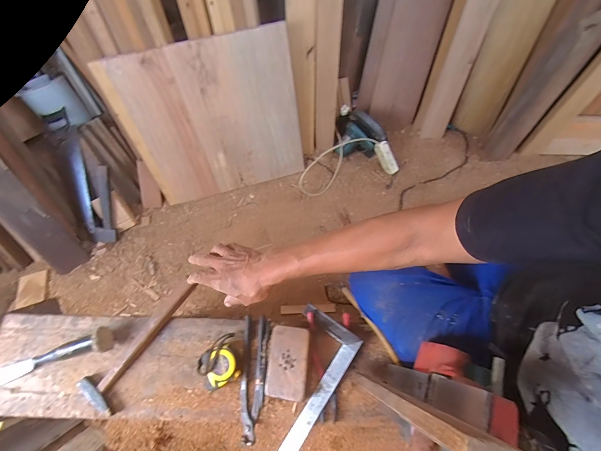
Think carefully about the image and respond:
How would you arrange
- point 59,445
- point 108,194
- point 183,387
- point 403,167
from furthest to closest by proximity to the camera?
point 403,167 → point 108,194 → point 59,445 → point 183,387

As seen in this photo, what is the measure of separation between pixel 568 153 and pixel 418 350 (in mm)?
1603

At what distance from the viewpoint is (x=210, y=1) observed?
897 millimetres

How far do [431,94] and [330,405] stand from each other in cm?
135.5

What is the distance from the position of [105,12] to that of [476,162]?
5.184ft

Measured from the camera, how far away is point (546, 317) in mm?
405

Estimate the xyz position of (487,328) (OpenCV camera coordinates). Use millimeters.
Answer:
(300, 164, 467)

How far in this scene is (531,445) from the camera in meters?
0.289

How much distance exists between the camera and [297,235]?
1313 mm

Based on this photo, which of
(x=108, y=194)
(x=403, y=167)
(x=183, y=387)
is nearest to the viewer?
(x=183, y=387)

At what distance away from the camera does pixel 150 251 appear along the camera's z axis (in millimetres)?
1267

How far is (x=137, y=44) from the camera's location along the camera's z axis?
0.932 metres

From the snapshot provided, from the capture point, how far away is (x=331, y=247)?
1.321 ft

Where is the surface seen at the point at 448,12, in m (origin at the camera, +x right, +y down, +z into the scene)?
(0.545, -0.782, 1.073)

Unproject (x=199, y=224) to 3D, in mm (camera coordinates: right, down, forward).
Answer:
(-460, -6, 1330)

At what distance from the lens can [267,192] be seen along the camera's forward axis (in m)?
1.376

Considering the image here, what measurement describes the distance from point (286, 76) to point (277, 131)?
227 millimetres

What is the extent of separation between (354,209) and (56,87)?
1.317 meters

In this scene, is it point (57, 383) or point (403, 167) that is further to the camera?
point (403, 167)

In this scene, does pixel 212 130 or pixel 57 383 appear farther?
pixel 212 130

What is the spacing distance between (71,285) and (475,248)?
1.434 metres

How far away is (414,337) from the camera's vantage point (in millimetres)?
487
